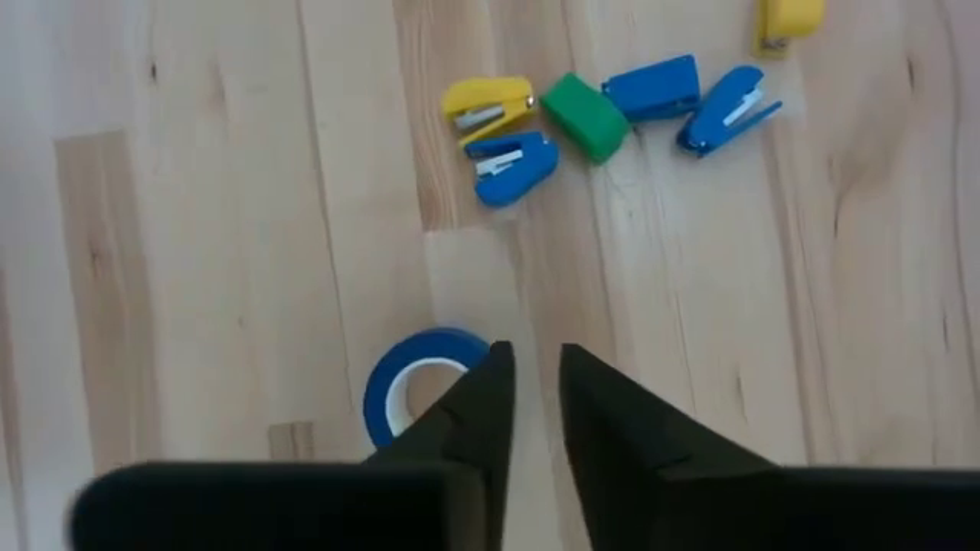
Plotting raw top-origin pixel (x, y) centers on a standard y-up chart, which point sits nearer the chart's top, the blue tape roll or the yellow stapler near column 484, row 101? the blue tape roll
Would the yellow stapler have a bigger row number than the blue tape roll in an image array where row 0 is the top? no
